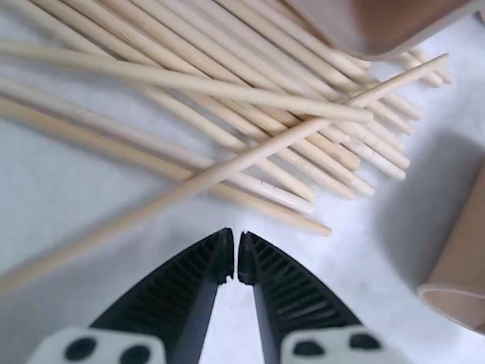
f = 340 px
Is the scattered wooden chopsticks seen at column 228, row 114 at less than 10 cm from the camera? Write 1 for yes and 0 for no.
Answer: 0
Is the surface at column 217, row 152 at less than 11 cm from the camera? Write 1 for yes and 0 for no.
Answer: 0
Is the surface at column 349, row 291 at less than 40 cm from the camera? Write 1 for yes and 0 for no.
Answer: 1
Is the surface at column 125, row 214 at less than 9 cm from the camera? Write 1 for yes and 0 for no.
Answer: 0
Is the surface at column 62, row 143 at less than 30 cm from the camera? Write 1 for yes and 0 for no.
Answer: 1
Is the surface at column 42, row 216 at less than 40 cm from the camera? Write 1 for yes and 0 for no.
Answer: 1
